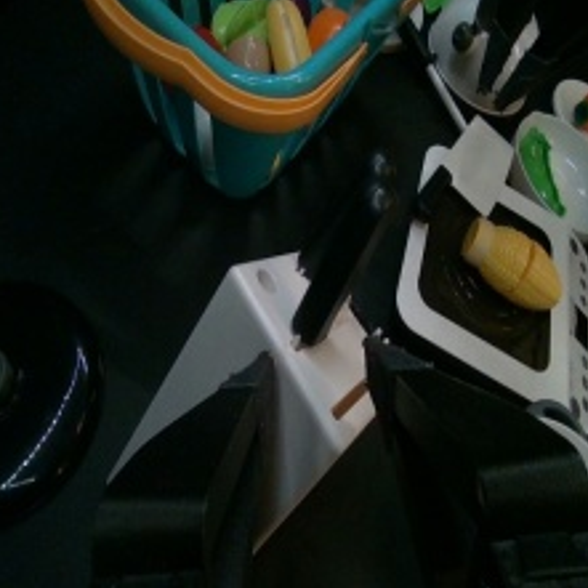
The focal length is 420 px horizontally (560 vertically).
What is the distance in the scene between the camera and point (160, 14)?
19.7 centimetres

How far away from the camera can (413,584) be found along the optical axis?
24.8 cm

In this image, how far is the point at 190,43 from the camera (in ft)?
0.644

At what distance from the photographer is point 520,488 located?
59mm

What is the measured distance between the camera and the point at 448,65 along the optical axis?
0.418 m

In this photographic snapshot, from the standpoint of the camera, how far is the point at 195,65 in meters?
0.196

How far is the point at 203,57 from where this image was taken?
0.197 metres
